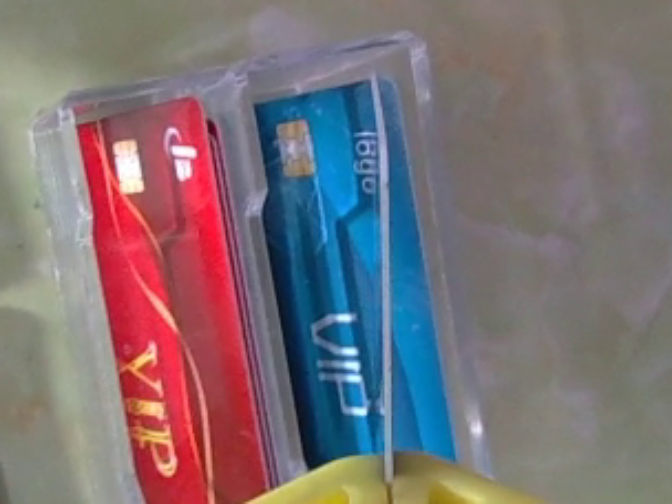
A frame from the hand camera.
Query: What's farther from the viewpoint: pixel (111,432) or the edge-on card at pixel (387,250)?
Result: Pixel (111,432)
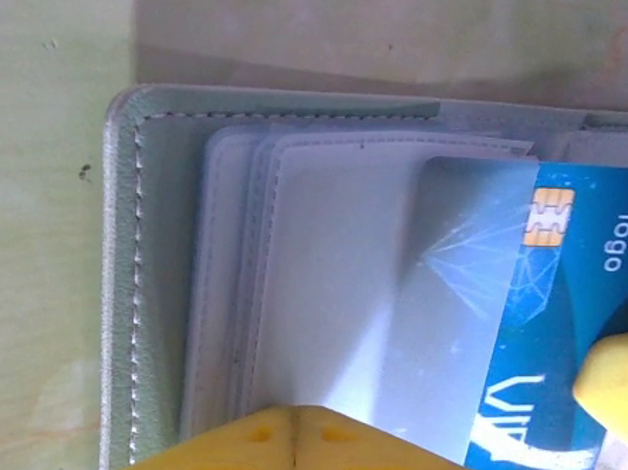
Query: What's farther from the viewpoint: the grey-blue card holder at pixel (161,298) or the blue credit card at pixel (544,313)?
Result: The blue credit card
